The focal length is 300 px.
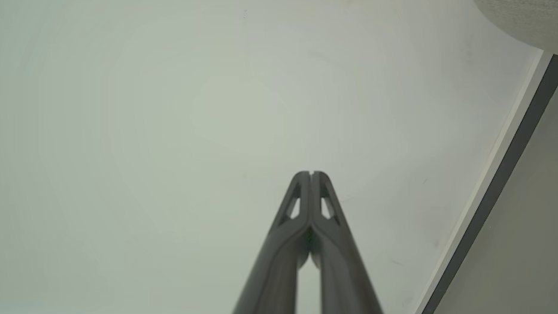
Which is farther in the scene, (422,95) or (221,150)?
(221,150)

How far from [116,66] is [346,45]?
16.12 inches

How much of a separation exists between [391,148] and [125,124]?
21.13 inches

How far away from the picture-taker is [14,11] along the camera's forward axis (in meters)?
0.489

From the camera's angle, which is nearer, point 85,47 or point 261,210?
point 85,47

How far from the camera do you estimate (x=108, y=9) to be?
489mm

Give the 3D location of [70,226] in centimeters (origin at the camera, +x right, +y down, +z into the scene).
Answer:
(-49.3, 16.5, 75.3)

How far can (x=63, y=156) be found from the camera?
64.4cm

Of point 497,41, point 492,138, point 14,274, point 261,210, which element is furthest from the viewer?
point 14,274

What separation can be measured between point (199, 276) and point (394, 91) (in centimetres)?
69.1

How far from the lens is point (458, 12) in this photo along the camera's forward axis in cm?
44.1

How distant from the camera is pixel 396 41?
478mm

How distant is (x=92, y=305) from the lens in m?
0.936

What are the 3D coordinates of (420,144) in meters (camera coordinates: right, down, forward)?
(0.294, -0.024, 0.580)

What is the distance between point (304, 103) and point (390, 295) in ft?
2.123

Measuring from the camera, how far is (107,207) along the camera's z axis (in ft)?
2.357

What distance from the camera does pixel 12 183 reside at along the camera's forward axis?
0.675 m

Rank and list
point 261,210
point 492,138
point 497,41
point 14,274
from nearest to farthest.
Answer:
point 497,41 → point 492,138 → point 261,210 → point 14,274

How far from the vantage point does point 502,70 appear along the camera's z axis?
0.484 m

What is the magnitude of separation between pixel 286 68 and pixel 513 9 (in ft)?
1.149

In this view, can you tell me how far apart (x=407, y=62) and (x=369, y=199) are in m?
0.320

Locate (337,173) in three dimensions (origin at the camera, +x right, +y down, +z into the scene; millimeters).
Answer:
(128, 36, 632)
